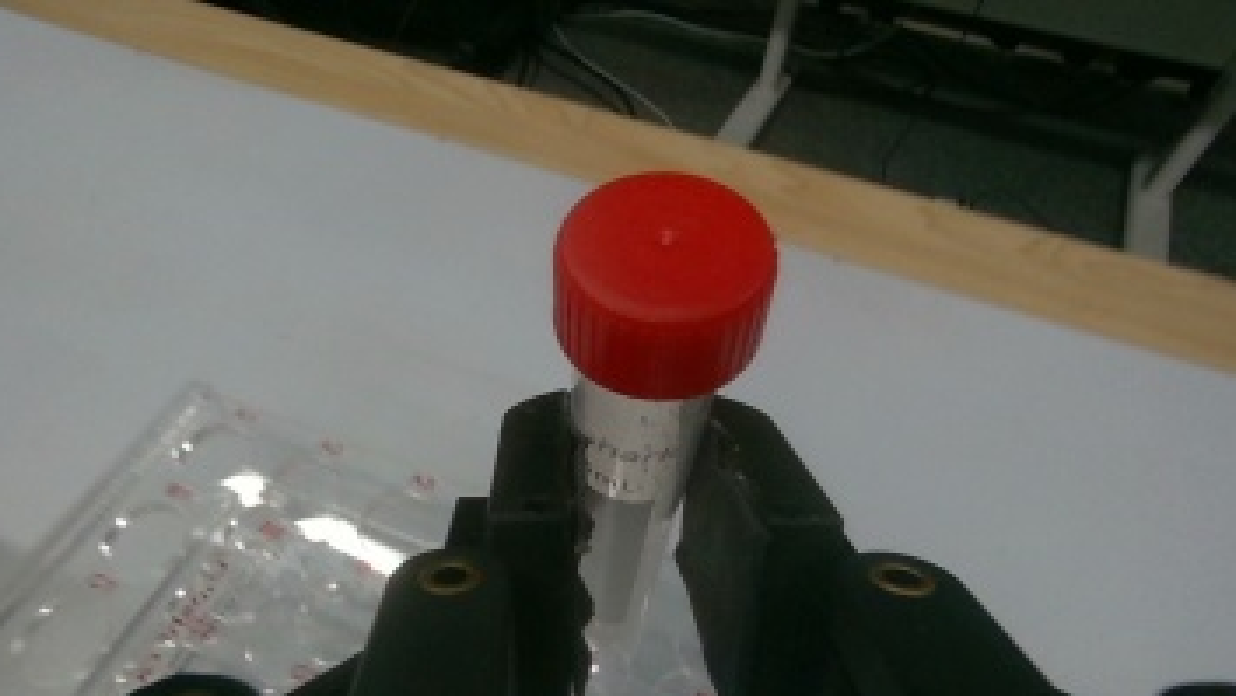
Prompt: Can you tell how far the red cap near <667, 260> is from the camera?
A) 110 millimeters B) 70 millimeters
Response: B

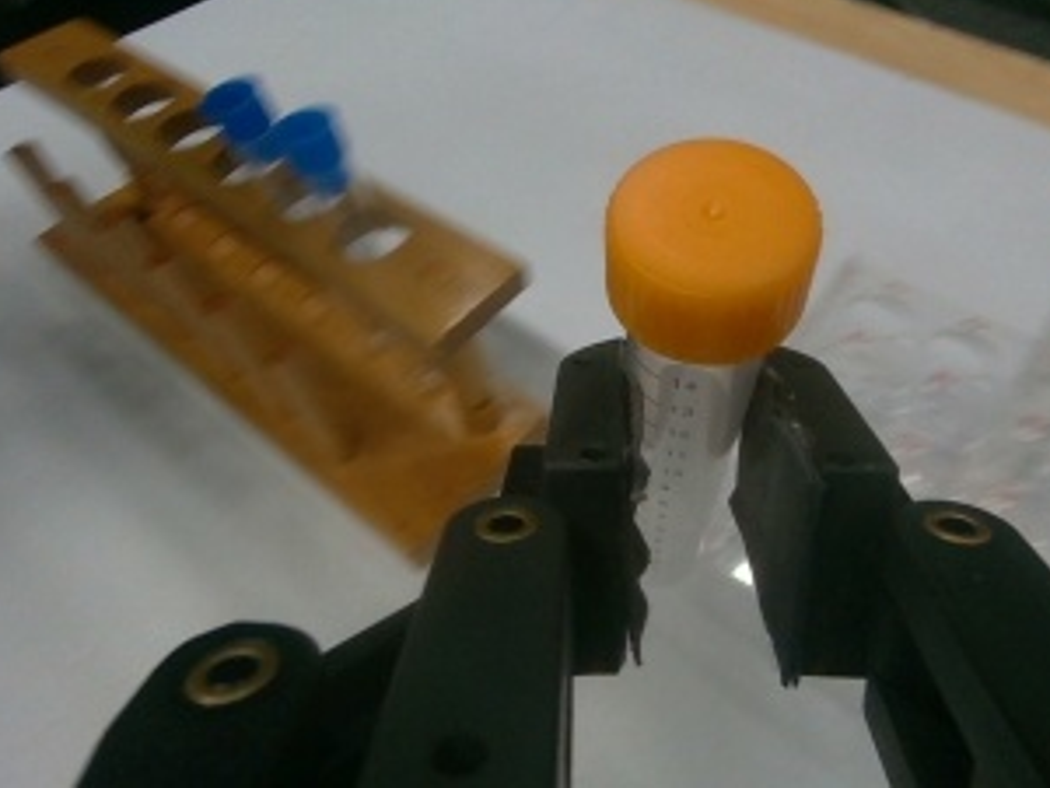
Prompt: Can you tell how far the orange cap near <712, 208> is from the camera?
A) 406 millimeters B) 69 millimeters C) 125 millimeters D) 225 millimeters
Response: B

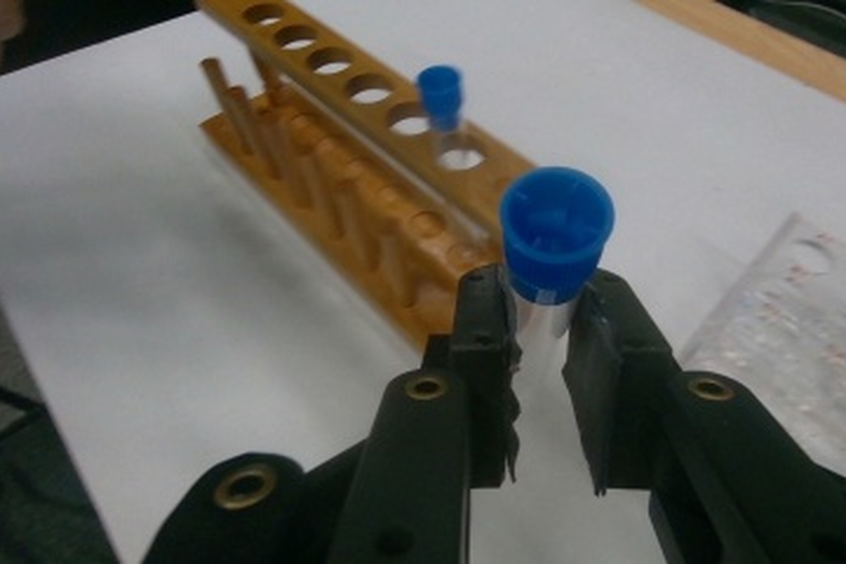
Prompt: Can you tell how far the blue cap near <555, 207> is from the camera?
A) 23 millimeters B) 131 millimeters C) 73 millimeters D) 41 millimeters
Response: C

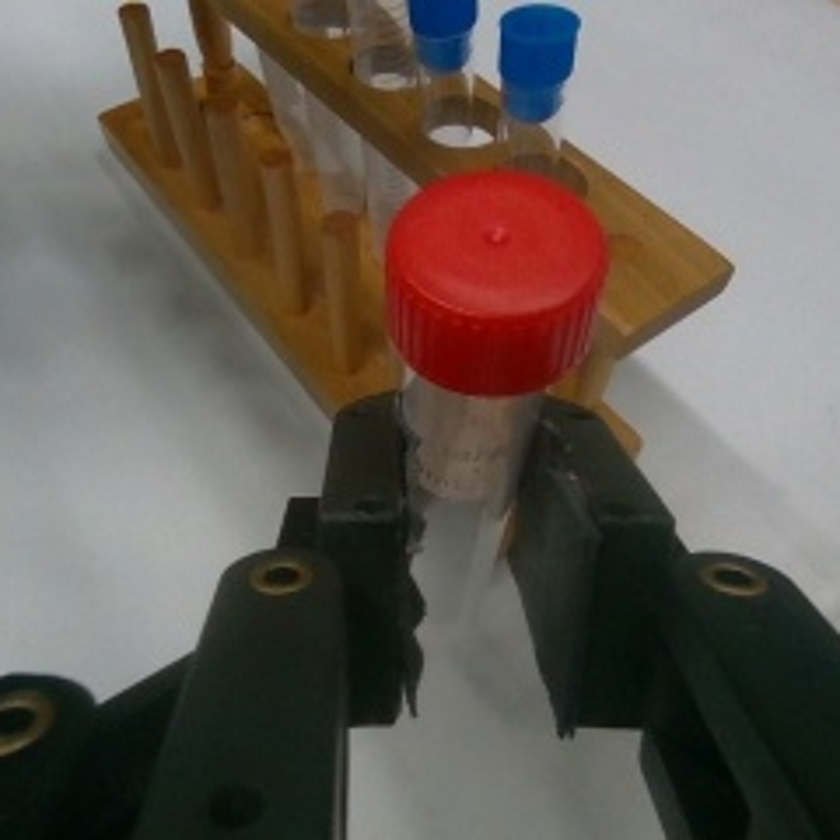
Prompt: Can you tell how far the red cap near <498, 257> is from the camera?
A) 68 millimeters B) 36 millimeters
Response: A

